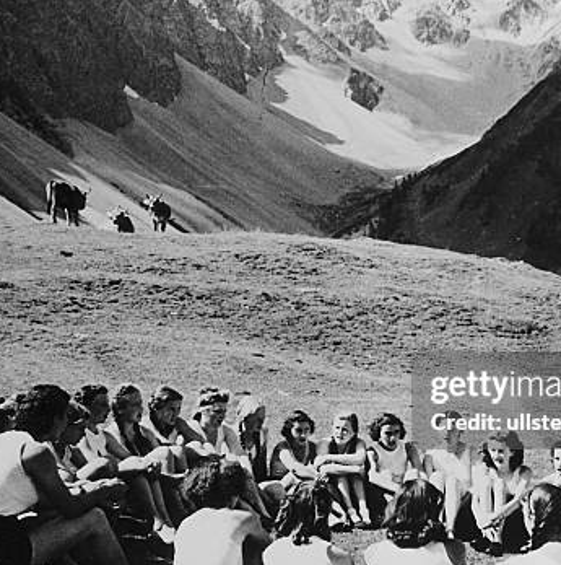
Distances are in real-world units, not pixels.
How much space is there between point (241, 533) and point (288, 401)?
312 inches

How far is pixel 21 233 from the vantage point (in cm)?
2394

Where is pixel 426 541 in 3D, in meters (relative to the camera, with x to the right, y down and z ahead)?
(0.99, 1.74, 6.66)

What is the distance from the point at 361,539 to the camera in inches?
361

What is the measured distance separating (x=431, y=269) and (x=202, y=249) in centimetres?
585

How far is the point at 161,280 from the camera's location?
67.0 ft

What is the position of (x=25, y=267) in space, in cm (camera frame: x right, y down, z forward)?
(-503, -30, 1956)

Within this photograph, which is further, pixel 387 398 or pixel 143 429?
pixel 387 398

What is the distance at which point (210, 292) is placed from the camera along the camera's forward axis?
20.4 m

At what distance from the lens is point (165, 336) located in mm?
16341

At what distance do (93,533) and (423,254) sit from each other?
21.2 metres

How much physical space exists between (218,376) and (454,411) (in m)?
5.07

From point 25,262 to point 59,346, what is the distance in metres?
6.95

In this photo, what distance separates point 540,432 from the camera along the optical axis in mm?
12000

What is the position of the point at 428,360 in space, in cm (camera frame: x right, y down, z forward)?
(254, 134, 1678)

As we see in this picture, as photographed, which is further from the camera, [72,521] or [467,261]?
[467,261]

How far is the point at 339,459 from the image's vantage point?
9.38m

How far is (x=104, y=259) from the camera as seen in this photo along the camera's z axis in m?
21.8

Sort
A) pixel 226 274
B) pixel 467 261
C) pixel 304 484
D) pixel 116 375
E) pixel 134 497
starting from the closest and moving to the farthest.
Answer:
1. pixel 304 484
2. pixel 134 497
3. pixel 116 375
4. pixel 226 274
5. pixel 467 261

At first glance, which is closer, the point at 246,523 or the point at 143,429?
the point at 246,523

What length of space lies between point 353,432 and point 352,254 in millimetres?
16275

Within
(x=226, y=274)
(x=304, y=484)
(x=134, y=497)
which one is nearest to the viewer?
(x=304, y=484)

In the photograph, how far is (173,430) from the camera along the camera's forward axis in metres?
9.27
